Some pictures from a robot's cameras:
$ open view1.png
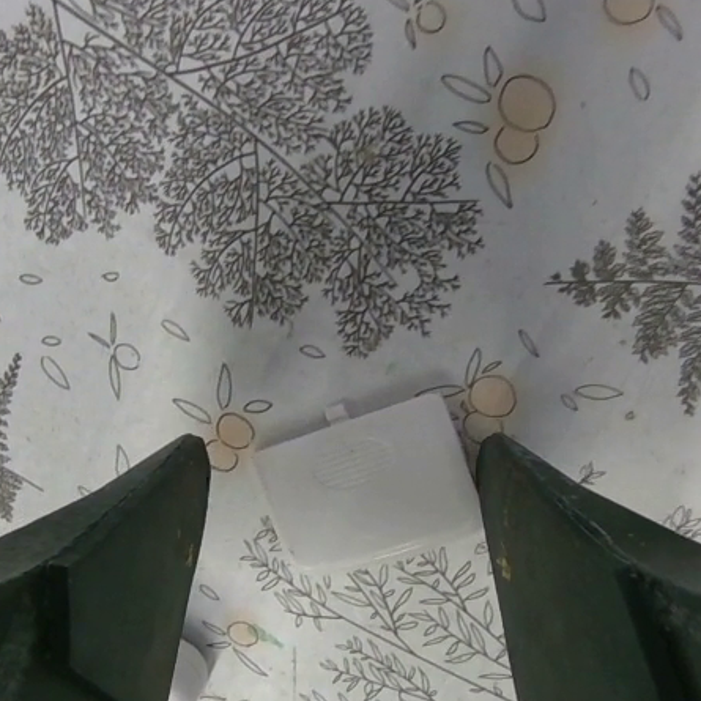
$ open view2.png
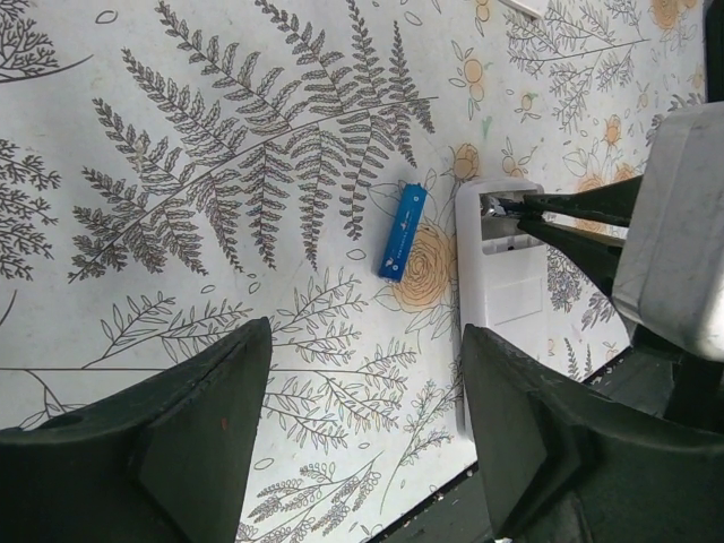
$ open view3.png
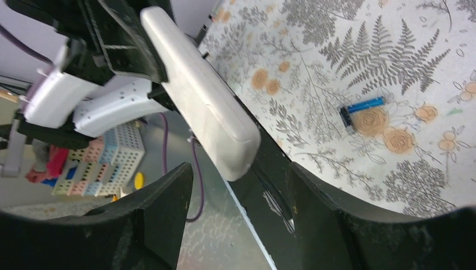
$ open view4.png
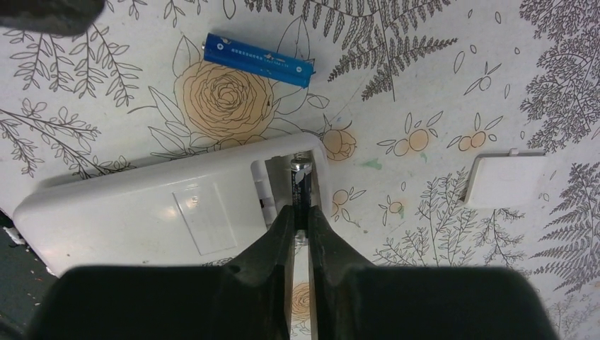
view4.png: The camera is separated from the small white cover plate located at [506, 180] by 17.9 centimeters.
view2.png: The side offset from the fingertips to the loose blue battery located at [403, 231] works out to 1.4 centimeters right.
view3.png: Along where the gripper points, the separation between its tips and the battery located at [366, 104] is 14.2 centimeters.
